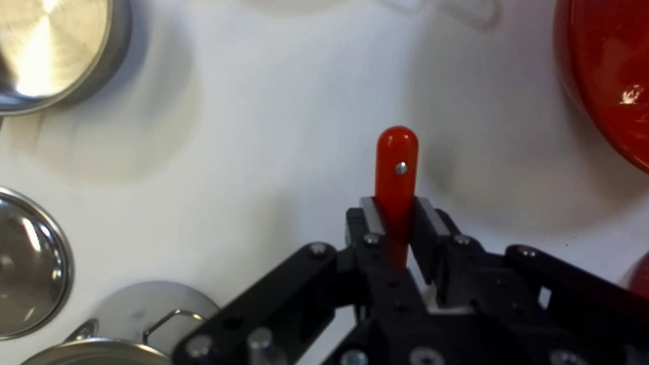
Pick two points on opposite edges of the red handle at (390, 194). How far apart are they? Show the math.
True size ≈ 1.7 cm
Opposite edges: (374, 193), (413, 196)
Size in the image = √((413 - 374)² + (196 - 193)²) = 39 px
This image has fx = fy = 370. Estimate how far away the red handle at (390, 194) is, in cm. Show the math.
Depth = focal length × true size / size in the image = 370 × 1.7 / 39 = 16.1 cm
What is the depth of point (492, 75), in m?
0.210
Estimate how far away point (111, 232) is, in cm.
21.6
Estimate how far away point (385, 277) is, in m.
0.102
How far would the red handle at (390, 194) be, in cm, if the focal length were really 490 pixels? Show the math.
Depth = focal length × true size / size in the image = 490 × 1.7 / 39 = 21.4 cm
